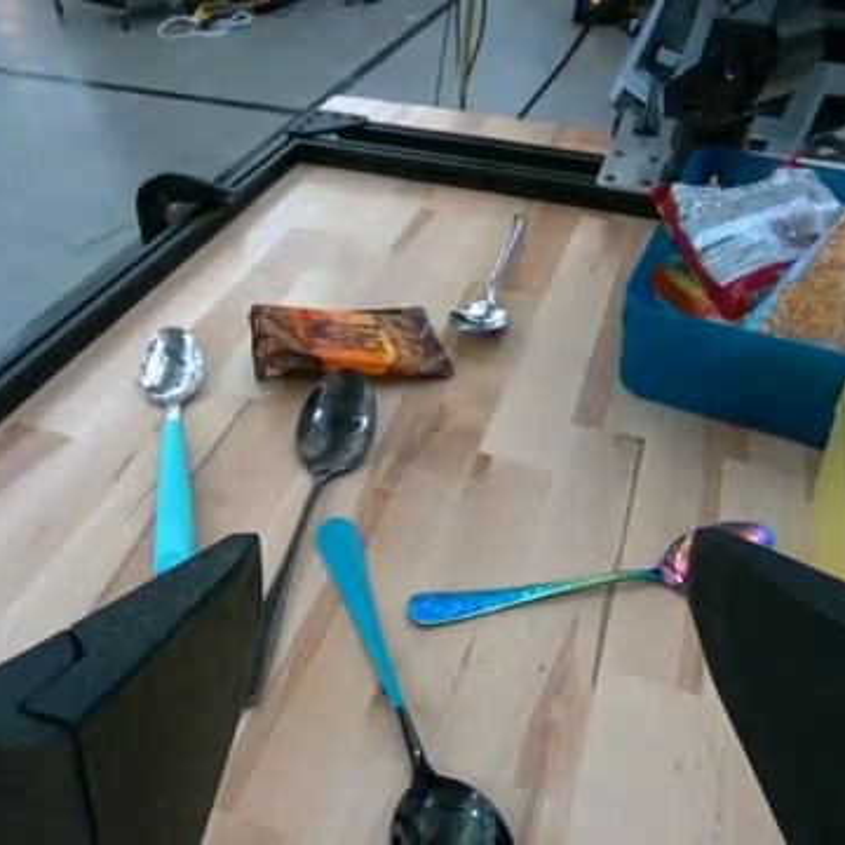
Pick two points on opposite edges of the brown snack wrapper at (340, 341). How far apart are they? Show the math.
Physical size ≈ 12.3 cm
Endpoints: (252, 341), (437, 341)
Size in pixels = 437 − 252 = 185 px
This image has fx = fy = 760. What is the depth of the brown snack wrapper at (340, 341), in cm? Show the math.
Distance from the camera = focal length × physical size / size in pixels = 760 × 12.3 / 185 = 50.5 cm
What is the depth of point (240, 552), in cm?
9.7
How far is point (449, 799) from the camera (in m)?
0.274
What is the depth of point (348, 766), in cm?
29.8
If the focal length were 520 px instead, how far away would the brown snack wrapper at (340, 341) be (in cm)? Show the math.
Distance from the camera = focal length × physical size / size in pixels = 520 × 12.3 / 185 = 34.6 cm
